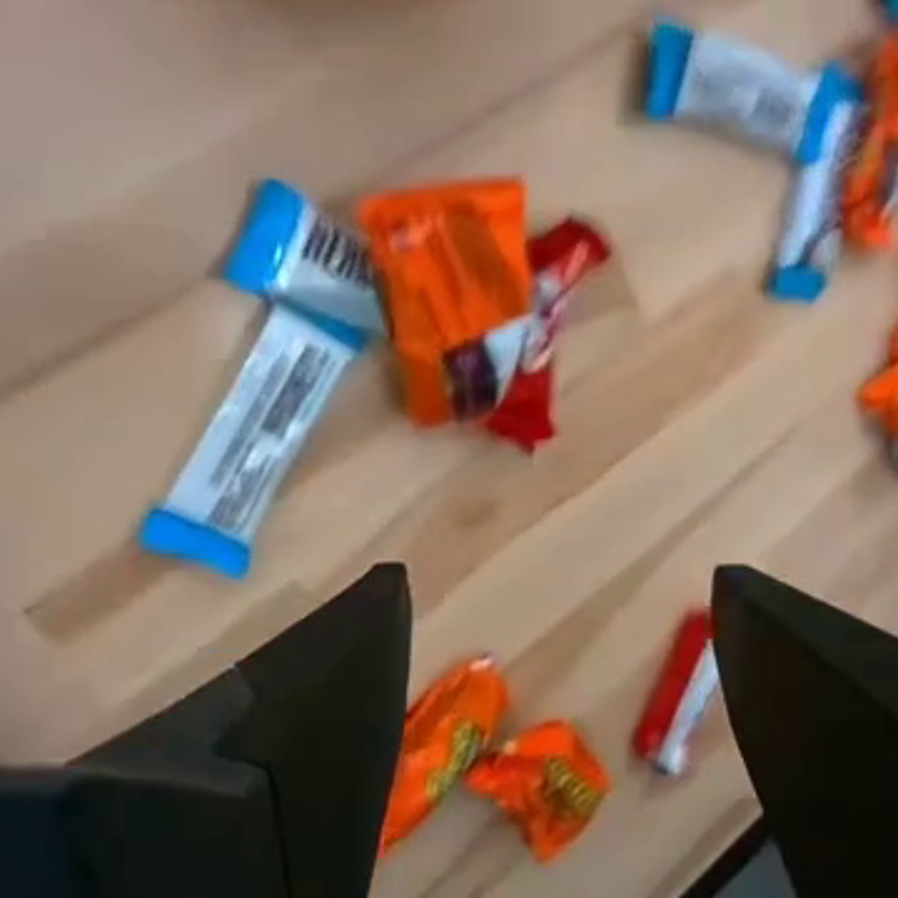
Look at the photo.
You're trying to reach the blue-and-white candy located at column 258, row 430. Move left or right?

left

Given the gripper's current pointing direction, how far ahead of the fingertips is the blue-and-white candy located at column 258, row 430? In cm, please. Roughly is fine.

~15 centimeters

